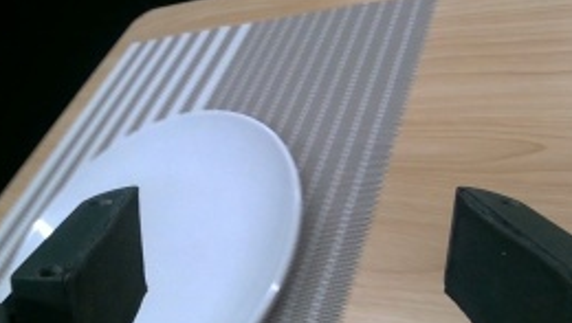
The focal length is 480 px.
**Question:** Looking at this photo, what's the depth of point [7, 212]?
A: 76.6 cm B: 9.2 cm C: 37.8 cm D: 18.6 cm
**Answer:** C

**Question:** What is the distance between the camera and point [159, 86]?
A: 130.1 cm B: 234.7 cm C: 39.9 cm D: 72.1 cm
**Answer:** C

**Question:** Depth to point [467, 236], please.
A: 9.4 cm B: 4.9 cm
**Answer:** A

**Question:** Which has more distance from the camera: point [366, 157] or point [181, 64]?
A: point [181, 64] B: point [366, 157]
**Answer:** A

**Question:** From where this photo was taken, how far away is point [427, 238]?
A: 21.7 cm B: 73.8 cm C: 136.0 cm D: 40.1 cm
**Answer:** A

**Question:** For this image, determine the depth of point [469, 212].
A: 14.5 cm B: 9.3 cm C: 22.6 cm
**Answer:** B

